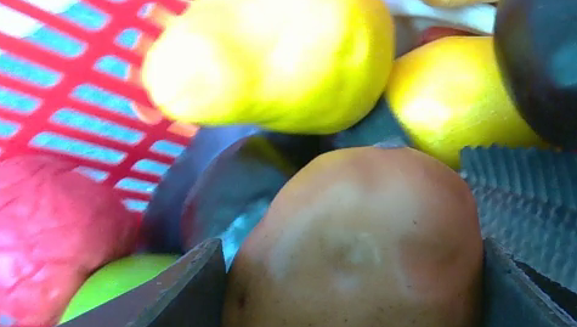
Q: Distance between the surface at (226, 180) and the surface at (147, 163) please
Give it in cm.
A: 9.5 cm
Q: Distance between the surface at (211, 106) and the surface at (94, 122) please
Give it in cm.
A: 10.6 cm
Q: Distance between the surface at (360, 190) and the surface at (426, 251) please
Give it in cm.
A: 2.1 cm
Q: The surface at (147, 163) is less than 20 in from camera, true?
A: yes
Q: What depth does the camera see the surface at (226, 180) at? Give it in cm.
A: 19.6 cm
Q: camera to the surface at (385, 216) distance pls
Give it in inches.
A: 4.6 in
